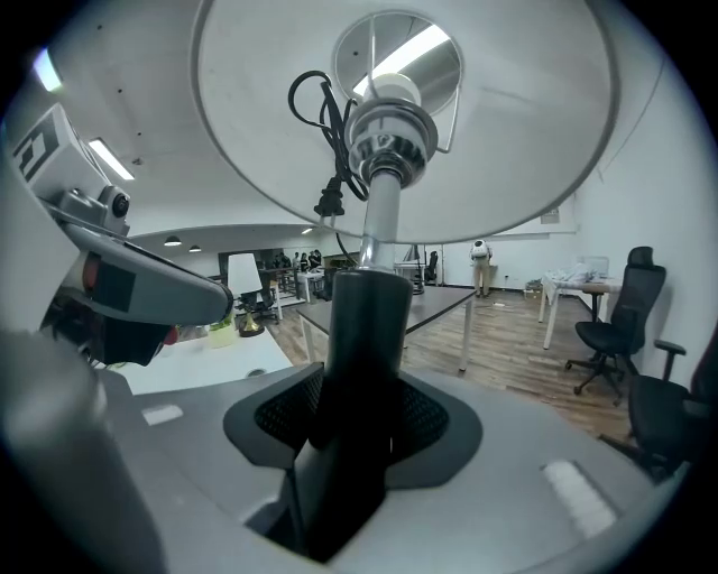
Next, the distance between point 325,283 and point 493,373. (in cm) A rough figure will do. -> 259cm.
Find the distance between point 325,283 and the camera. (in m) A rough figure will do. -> 2.90m.
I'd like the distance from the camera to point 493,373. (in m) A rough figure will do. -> 1.17m.
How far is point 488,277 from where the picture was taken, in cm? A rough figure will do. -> 328cm.
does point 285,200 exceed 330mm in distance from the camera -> No.
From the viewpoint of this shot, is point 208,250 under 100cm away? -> No.
